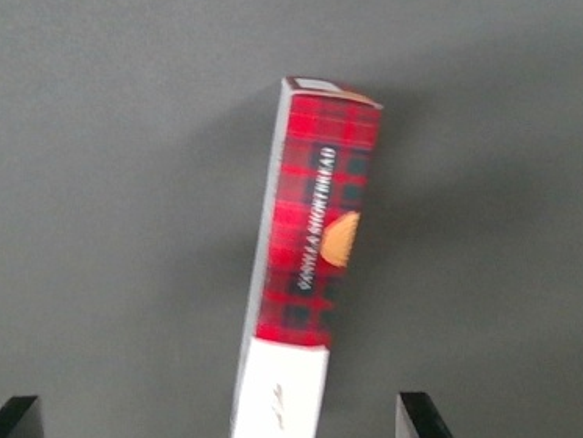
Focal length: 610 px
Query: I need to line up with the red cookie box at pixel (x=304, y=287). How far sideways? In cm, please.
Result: right 3.3 cm
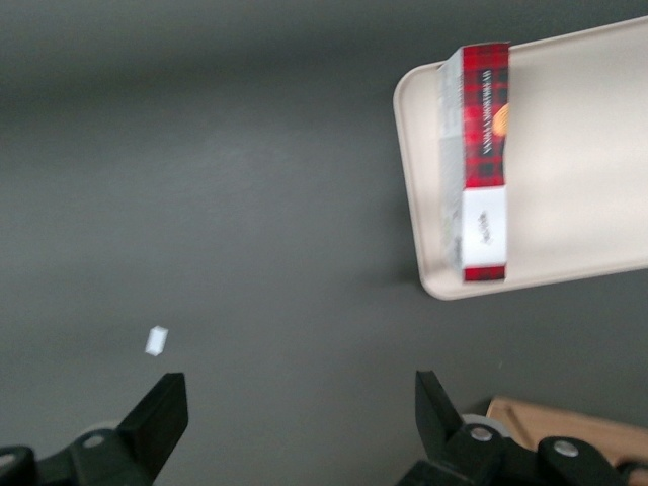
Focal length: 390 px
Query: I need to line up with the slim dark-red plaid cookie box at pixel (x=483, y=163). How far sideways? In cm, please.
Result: right 16.6 cm
